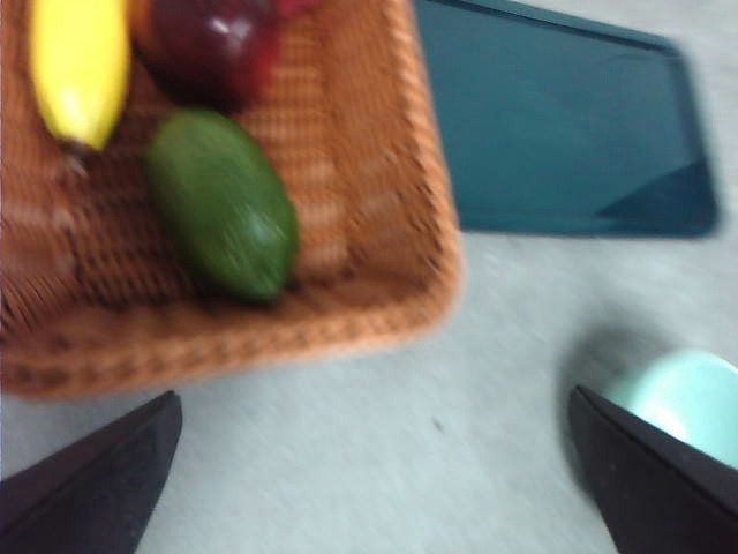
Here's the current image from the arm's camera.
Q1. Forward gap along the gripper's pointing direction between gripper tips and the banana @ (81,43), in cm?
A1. 13.2 cm more.

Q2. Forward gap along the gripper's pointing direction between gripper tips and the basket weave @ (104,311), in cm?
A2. 10.7 cm more.

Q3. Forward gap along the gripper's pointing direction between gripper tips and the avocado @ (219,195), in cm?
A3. 10.6 cm more.

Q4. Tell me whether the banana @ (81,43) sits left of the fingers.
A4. yes

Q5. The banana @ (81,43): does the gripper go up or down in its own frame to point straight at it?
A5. Move the gripper up.

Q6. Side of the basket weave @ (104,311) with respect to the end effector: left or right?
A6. Left, judging by the image.

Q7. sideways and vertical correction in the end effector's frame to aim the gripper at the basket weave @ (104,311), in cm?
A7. Go 12.1 cm left and 2.4 cm down.

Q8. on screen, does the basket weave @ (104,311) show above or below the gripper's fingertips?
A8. In the picture, the basket weave @ (104,311) is above the gripper's fingertips.

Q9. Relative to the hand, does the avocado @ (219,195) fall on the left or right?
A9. My answer: left.

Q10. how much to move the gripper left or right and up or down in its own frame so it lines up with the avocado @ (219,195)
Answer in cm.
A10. Shift 6.5 cm left and 2.8 cm up.

